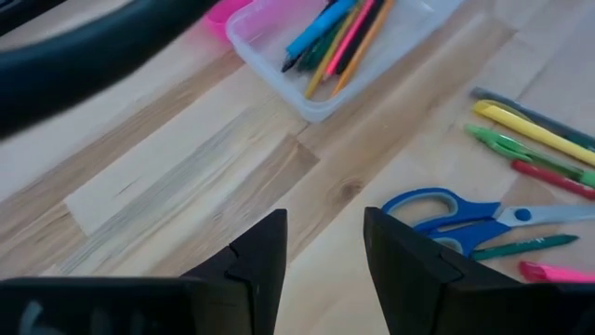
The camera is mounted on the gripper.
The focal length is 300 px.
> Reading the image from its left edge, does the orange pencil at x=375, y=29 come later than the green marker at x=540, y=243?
No.
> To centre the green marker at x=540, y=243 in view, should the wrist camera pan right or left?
Right.
